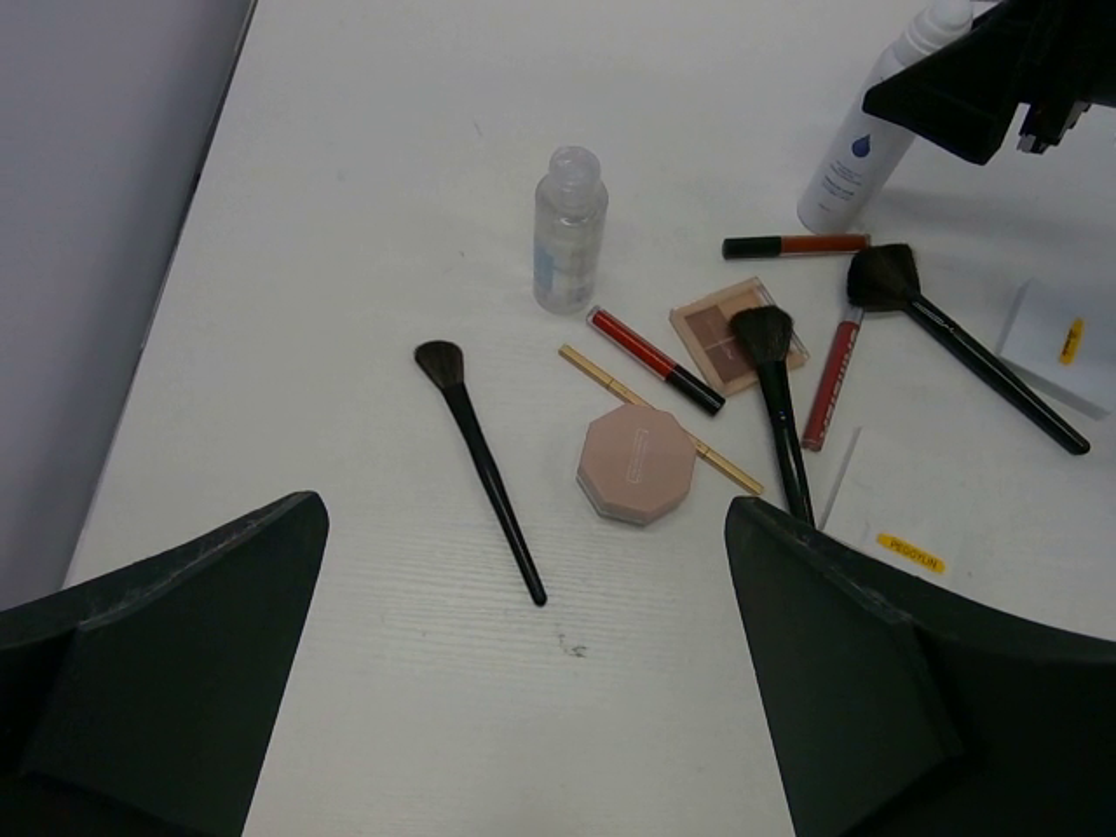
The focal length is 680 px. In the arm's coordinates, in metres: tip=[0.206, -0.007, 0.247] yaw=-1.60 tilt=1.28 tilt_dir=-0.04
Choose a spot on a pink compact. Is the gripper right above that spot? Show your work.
Pink compact: pixel (637, 454)
Going straight down, the gripper lands at: (526, 632)
Offset right in the image ≈ 0.060 m
Offset up in the image ≈ 0.094 m
Image right, in the arm's axes = (cos(yaw), sin(yaw)) = (cos(-1.60), sin(-1.60)) = (-0.029, -1.000)
Image up, in the arm's axes = (-sin(yaw), cos(yaw)) = (1.000, -0.029)
Move = offset right × image right + offset up × image up = 0.060 × (-0.029, -1.000) + 0.094 × (1.000, -0.029) = (0.092, -0.063) m
Target = tip + move = (0.206, -0.007) + (0.092, -0.063) = (0.298, -0.070) m
Distance to move = √(0.092² + (-0.063)²) = 0.112 m
Lined up (within 0.02 m)? 0.112 ≥ 0.02, so no
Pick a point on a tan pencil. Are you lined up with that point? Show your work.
Tan pencil: pixel (567, 349)
Going straight down, the gripper lands at: (526, 632)
Offset right in the image ≈ 0.022 m
Offset up in the image ≈ 0.173 m
Image right, in the arm's axes = (cos(yaw), sin(yaw)) = (cos(-1.60), sin(-1.60)) = (-0.029, -1.000)
Image up, in the arm's axes = (-sin(yaw), cos(yaw)) = (1.000, -0.029)
Move = offset right × image right + offset up × image up = 0.022 × (-0.029, -1.000) + 0.173 × (1.000, -0.029) = (0.172, -0.027) m
Target = tip + move = (0.206, -0.007) + (0.172, -0.027) = (0.378, -0.034) m
Distance to move = √(0.172² + (-0.027)²) = 0.174 m
Lined up (within 0.02 m)? 0.174 ≥ 0.02, so no
